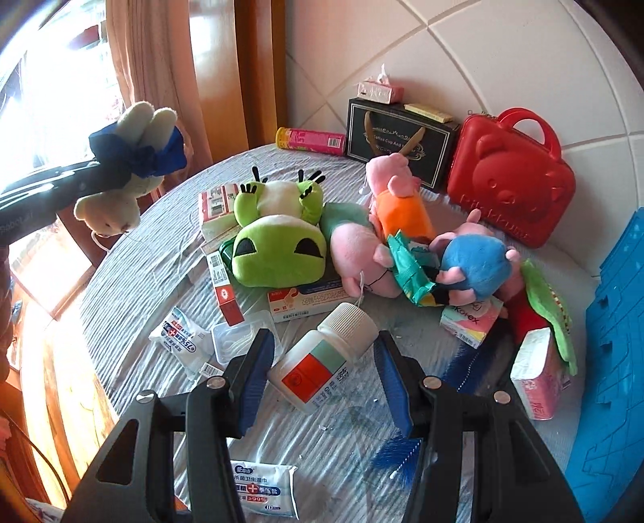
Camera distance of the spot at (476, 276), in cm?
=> 26.4cm.
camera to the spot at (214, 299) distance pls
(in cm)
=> Estimated at 37.3cm.
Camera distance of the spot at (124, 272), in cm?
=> The spot at (124, 272) sits about 40.2cm away.
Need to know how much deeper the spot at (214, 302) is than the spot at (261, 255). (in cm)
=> It's 5.2cm farther away.
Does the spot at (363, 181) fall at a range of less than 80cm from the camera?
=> yes
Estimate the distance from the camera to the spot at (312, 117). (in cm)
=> It's 75.9cm away.
